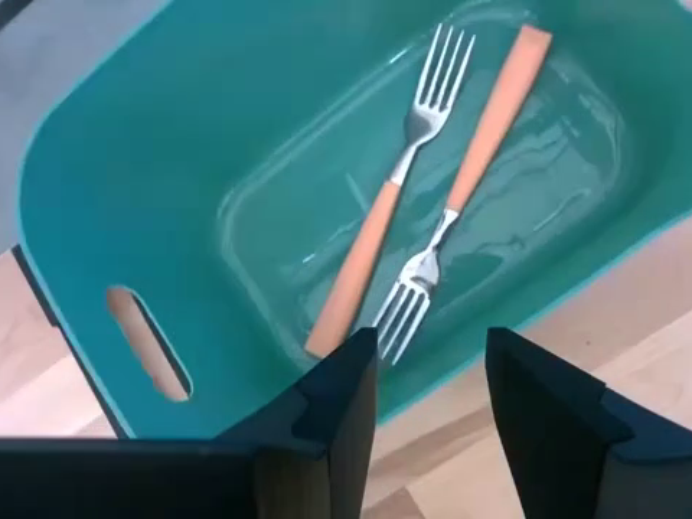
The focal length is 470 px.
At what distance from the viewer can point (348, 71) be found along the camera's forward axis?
0.28 m

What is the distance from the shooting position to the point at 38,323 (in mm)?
344

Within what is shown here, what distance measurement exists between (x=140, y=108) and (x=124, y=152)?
0.074 feet

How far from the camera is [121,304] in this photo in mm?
224

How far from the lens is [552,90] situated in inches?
10.15

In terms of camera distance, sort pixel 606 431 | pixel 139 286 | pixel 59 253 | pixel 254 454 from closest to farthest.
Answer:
pixel 254 454 < pixel 606 431 < pixel 59 253 < pixel 139 286

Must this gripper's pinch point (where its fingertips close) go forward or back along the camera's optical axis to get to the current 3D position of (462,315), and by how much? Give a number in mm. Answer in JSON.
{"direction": "forward", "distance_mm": 157}

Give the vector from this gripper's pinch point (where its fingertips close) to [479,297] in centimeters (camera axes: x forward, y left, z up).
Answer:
(15.5, -5.7, -0.2)

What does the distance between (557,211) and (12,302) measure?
0.37 meters

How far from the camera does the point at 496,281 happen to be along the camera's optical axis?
0.857 ft

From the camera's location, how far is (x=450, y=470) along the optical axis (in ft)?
0.86

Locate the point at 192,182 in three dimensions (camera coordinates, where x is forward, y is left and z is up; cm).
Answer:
(27.3, 8.6, 4.4)

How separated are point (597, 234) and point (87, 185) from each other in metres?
0.25

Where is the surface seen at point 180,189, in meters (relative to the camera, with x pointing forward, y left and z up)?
(0.269, 0.091, 0.039)

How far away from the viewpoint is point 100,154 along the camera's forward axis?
21.7 centimetres

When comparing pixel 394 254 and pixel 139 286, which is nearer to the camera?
pixel 139 286

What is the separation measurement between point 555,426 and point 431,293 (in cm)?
20.2

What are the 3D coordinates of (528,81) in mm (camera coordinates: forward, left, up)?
(255, -103, 100)

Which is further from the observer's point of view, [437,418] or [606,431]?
[437,418]

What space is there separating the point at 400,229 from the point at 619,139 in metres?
0.13

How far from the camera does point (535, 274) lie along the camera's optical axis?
0.25 meters

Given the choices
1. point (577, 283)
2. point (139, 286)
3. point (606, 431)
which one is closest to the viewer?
point (606, 431)

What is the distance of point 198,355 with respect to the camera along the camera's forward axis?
23.4 centimetres

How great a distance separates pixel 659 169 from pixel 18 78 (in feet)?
5.72

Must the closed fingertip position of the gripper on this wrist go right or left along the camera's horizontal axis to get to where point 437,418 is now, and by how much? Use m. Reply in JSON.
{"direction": "right", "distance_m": 0.033}

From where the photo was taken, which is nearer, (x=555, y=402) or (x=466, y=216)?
(x=555, y=402)

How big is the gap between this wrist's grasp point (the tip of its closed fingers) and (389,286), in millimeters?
170
